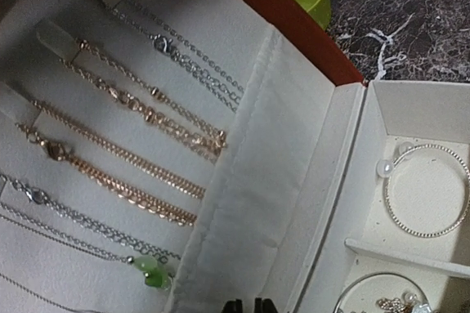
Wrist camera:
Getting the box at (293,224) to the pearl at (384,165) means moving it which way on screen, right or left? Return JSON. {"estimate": "right"}
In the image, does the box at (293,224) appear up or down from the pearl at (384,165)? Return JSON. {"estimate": "down"}
